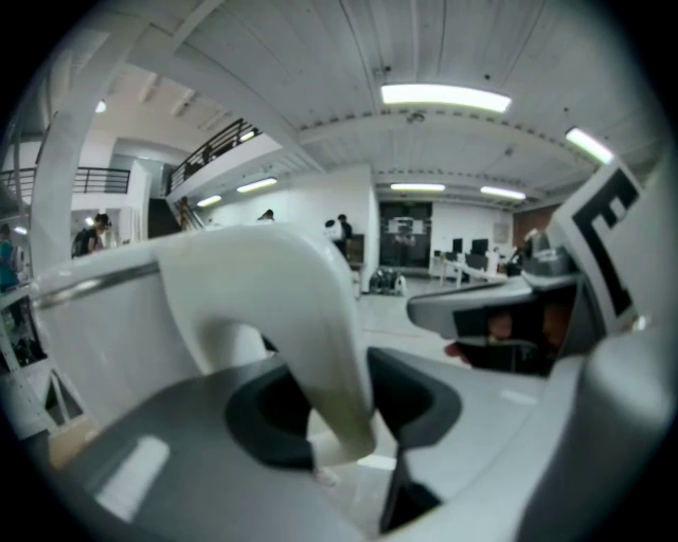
Q: Point (354, 193) — depth? Reply in plain English.
A: 303 cm or so.
Q: Length of the straight line joining point (399, 240) and point (464, 356)? Reply in plain English.
A: roughly 559 cm
Q: Could you estimate how far point (405, 263) is from the camera? Reply in plain English.
A: The depth is 532 cm.
Q: Along the viewing direction, how far away is point (399, 240)? Reply in plain English.
A: The depth is 523 cm.
Q: Out of point (458, 315) and point (447, 248), which one is the farther away? Reply in plain English.
A: Point (447, 248) is the more distant one.
Q: Give an estimate of the distance between point (354, 193) and point (363, 147). Reply in plain English.
A: approx 89 cm
Q: What depth would a depth sensor at the camera report for point (363, 147)? Reply in plain English.
A: Close to 240 cm.
Q: How far back from the lens is point (464, 356)? Reply in plain English.
A: 12 cm or so.
